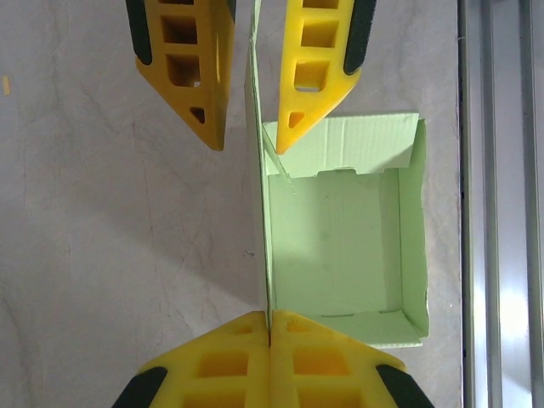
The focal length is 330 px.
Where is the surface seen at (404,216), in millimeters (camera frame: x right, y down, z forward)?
(102, 8, 248)

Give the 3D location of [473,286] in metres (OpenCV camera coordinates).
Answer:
(0.158, 0.062, 0.254)

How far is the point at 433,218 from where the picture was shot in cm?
26.2

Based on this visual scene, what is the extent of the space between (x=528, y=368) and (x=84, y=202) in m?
0.382

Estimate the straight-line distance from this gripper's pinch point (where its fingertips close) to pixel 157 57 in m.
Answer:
0.090

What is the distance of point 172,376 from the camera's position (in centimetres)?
6.1

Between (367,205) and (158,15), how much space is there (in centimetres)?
20.3

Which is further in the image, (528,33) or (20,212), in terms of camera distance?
(20,212)

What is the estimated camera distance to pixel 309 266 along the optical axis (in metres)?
0.260

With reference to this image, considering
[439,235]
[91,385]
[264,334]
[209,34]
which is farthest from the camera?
[91,385]

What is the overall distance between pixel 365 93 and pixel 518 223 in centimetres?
15.7

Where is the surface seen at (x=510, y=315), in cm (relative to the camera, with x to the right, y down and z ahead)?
(18.3, 8.3, 24.9)

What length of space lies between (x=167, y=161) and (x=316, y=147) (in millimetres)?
145

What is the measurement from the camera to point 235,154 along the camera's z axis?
28.7cm

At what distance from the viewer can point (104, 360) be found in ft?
0.929

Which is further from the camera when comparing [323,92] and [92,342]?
[92,342]

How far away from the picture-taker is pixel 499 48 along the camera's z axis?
0.270 meters

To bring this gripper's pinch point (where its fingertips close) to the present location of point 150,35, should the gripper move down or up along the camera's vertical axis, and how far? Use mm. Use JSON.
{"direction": "up", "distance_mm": 87}

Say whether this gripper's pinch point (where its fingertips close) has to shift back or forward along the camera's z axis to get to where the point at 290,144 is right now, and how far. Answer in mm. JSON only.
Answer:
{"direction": "forward", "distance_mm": 23}

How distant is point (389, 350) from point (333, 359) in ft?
0.712

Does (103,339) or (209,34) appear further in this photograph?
(103,339)

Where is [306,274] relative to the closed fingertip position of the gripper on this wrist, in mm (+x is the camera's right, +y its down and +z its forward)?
(30, 19, 167)

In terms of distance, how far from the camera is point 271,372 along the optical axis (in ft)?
0.202

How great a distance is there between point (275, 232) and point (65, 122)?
22.6 centimetres

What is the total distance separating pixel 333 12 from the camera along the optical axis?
0.097m

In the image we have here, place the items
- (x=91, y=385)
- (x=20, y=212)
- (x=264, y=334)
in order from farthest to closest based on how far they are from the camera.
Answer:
(x=20, y=212) > (x=91, y=385) > (x=264, y=334)

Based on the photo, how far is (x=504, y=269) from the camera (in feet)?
0.828
